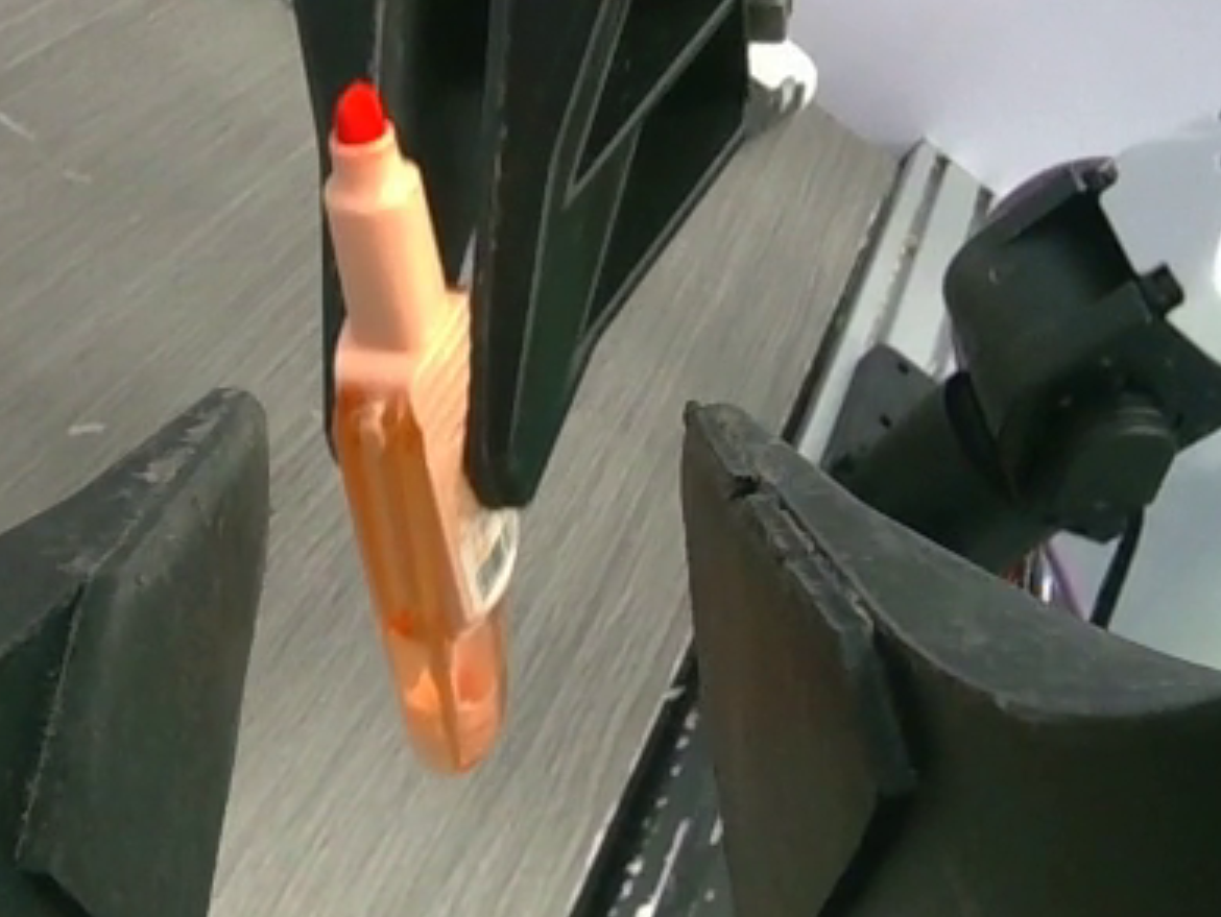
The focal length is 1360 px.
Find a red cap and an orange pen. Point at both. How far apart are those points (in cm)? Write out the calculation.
Red cap: pixel (361, 126), depth ≈ 14.2 cm
Orange pen: pixel (433, 543), depth ≈ 16.6 cm
Difference in the image plane ≈ 4.9 cm
Depth difference = 16.6 − 14.2 = 2.4 cm
Distance = √(difference in the image plane² + depth difference²) = √(4.9² + 2.4²) = 5.5 cm
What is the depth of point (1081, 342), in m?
0.38
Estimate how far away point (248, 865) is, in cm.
30.7
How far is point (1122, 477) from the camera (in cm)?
39.3
